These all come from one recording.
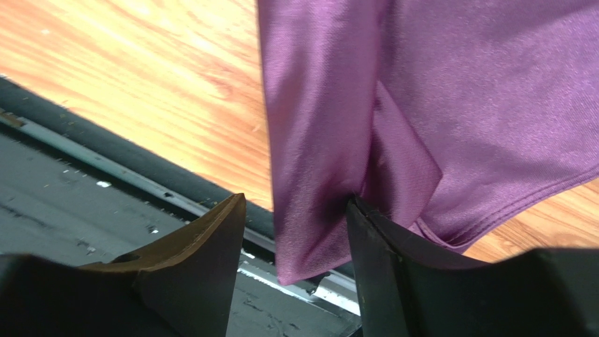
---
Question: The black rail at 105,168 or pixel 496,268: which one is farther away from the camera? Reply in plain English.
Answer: As for the black rail at 105,168 and pixel 496,268, the farther away is the black rail at 105,168.

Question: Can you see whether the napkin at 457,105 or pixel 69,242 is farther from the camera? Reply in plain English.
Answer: Between pixel 69,242 and the napkin at 457,105, the one that lies farther from the camera is pixel 69,242.

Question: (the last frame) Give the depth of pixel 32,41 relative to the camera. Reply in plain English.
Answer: By my estimate, pixel 32,41 is 15.5 cm from the camera.

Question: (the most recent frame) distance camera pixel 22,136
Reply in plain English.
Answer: Looking through the camera, pixel 22,136 is about 18.9 cm away.

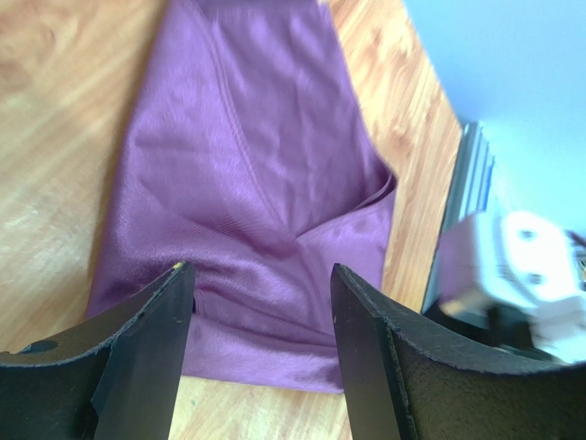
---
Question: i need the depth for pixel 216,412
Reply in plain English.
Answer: By my estimate, pixel 216,412 is 20.7 cm from the camera.

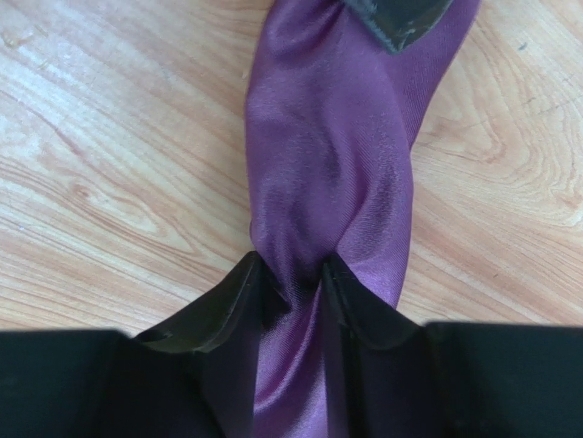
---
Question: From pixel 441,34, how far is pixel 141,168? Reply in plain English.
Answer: As the crow flies, pixel 441,34 to pixel 141,168 is 10.9 cm.

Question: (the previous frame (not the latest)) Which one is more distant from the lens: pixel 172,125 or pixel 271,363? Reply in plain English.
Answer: Between pixel 172,125 and pixel 271,363, the greater distance from the camera belongs to pixel 271,363.

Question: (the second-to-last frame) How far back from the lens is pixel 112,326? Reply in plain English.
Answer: In camera coordinates, pixel 112,326 has a depth of 8.3 cm.

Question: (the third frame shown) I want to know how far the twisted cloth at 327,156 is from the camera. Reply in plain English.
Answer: In camera coordinates, the twisted cloth at 327,156 has a depth of 13.3 cm.

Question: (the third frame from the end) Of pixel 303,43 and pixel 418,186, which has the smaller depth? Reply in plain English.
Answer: The nearer to the camera, of pixel 303,43 and pixel 418,186, is pixel 303,43.

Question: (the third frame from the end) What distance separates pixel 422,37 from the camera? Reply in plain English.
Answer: In camera coordinates, pixel 422,37 has a depth of 12.8 cm.

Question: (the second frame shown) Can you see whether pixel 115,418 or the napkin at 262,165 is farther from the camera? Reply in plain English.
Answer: When pixel 115,418 and the napkin at 262,165 are compared by camera distance, the farther is the napkin at 262,165.

